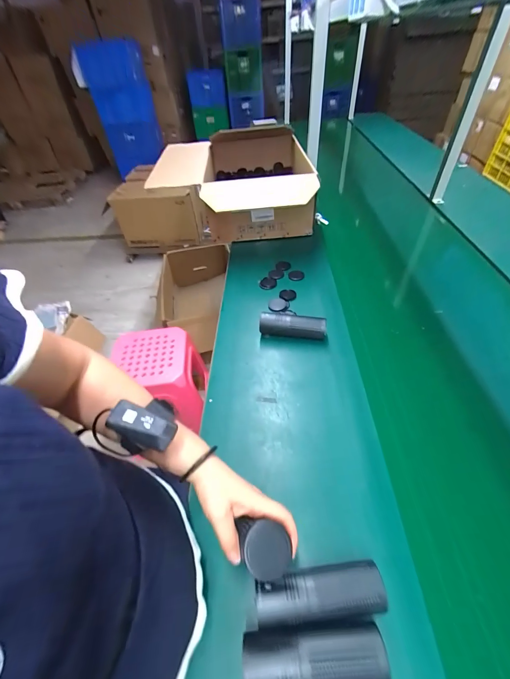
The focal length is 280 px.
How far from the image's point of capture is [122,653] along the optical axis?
0.744 feet

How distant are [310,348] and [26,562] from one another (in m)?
0.627

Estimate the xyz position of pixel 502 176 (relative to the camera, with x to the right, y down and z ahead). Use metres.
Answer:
(1.719, -1.137, 1.959)

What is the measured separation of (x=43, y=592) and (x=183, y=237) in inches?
101.15

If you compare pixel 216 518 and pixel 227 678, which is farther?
pixel 227 678

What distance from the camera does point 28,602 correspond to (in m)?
0.137

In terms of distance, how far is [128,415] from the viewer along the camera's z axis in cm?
29.9

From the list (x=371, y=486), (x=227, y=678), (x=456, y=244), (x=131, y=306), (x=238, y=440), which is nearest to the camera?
(x=227, y=678)

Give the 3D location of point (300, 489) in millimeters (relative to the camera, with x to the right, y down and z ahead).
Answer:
(82, 273, 511)

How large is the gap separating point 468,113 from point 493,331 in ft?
2.917

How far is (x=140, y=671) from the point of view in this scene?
0.826ft

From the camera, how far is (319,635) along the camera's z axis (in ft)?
1.096

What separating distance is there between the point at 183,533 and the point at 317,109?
4.723 feet

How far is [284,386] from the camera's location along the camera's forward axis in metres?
0.624

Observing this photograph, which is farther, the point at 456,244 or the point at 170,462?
the point at 456,244

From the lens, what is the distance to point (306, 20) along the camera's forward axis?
1.404m

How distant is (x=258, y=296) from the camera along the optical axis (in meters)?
0.862

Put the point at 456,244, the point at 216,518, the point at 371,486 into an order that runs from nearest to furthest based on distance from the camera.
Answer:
the point at 216,518 < the point at 371,486 < the point at 456,244

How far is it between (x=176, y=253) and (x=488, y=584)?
1.978 meters

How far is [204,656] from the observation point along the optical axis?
0.362 metres

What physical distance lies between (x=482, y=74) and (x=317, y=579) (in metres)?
1.591

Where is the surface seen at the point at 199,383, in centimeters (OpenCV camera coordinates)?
(-30.6, 24.4, 154.7)

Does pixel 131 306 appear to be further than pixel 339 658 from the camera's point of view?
Yes
